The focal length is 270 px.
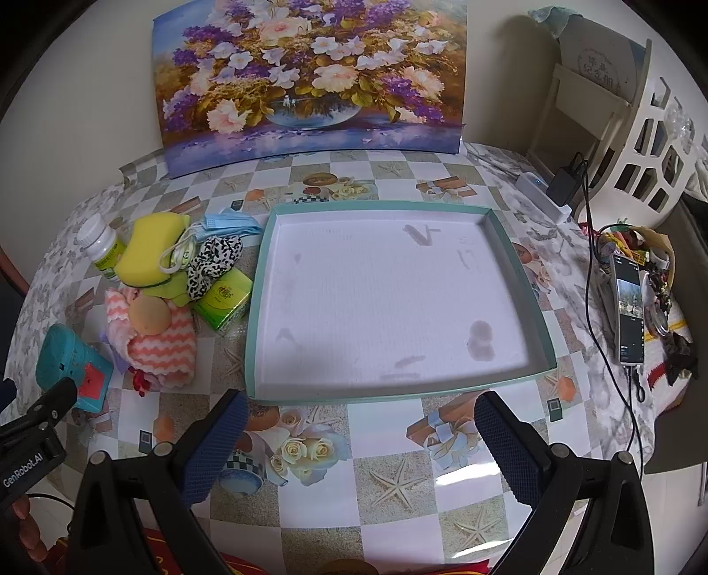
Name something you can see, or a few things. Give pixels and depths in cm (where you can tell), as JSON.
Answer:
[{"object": "white shelf", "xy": [637, 146]}, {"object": "teal-rimmed white tray", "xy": [472, 287], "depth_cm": 28.6}, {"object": "phone", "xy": [629, 314]}, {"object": "sponge", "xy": [151, 252], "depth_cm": 23.2}, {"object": "flower painting", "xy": [310, 75]}, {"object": "cloth", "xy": [162, 343], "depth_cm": 22.3}]

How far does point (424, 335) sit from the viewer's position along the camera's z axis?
25.7 centimetres

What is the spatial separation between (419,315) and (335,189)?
22.7 cm

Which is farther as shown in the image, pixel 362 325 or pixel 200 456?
pixel 362 325

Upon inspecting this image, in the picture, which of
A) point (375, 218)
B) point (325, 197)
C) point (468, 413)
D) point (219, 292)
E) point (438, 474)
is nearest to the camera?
point (438, 474)

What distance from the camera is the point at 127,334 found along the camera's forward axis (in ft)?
0.639

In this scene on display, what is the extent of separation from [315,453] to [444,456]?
0.110 m

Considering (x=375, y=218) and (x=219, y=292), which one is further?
(x=375, y=218)

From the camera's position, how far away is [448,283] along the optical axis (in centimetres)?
28.7

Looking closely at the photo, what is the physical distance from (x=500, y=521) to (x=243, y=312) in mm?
324

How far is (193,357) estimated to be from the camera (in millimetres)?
229

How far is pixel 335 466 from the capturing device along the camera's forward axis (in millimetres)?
198

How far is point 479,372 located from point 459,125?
45.2 centimetres

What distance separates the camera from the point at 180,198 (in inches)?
14.66

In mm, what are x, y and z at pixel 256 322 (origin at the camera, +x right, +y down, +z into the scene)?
(-94, 10, 238)

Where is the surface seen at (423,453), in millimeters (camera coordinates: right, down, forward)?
(55, 121, 204)

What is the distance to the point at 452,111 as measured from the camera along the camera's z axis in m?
0.383

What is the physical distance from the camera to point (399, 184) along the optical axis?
376 mm
